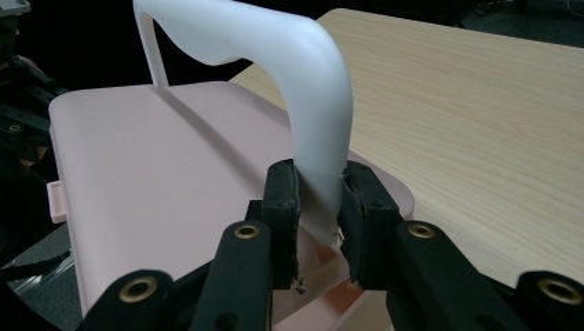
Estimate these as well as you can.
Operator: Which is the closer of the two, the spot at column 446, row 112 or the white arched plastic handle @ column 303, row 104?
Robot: the white arched plastic handle @ column 303, row 104
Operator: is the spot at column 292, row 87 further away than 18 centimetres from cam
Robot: no
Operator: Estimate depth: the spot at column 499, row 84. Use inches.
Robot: roughly 15.5 inches
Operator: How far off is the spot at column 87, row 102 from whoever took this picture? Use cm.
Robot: roughly 20.6 centimetres
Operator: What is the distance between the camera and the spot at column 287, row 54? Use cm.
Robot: roughly 7.9 centimetres
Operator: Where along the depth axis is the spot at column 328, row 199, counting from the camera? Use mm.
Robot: roughly 99 millimetres
